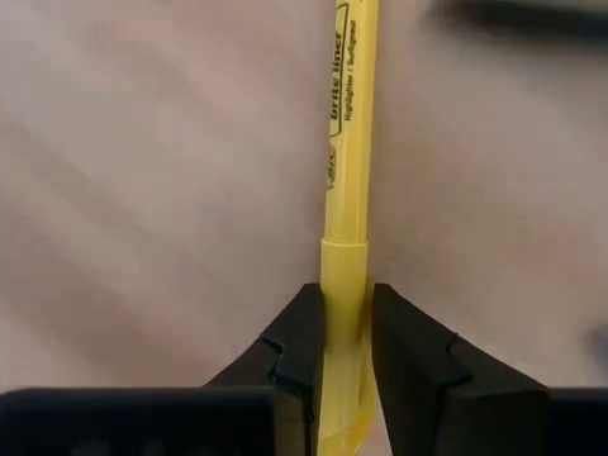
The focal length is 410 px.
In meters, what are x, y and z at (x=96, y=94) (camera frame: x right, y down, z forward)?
(-0.057, -0.037, 0.114)

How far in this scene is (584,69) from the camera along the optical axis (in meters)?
0.09

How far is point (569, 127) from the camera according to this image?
9.5 cm

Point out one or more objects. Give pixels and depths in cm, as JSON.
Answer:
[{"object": "yellow pen", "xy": [345, 151], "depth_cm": 9.7}]

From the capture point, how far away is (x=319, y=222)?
11.1 centimetres

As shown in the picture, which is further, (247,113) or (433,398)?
(247,113)

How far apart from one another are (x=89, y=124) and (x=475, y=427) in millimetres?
118

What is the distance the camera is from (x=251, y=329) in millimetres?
123

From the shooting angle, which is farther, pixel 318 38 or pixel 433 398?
pixel 318 38

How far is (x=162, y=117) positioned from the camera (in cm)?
11.2

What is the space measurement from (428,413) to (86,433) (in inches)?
1.96

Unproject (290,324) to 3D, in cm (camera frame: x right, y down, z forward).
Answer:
(-0.3, 1.9, 8.0)

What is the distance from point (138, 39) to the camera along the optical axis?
108mm

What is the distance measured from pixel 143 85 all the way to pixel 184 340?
75 millimetres

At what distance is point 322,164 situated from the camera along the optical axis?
4.23 inches

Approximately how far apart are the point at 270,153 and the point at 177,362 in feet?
0.24

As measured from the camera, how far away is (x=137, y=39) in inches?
4.27
